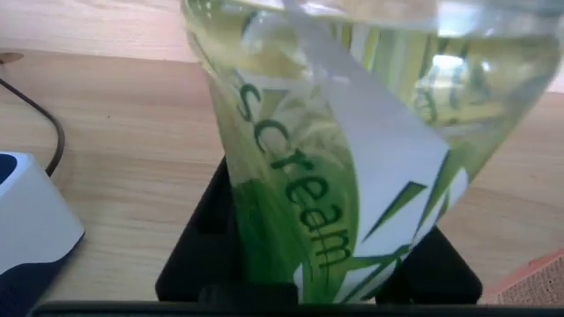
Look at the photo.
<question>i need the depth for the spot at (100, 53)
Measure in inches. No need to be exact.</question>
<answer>It's about 15 in away.</answer>
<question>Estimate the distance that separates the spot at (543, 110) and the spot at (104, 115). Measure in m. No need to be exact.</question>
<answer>Looks like 0.47 m.</answer>
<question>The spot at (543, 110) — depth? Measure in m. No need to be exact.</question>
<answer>About 0.33 m.</answer>
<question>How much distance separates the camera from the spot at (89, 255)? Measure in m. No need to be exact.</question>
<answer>Estimated at 0.16 m.</answer>
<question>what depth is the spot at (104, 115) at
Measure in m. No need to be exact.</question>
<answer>0.27 m from the camera.</answer>
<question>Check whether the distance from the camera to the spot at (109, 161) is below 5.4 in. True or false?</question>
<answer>false</answer>
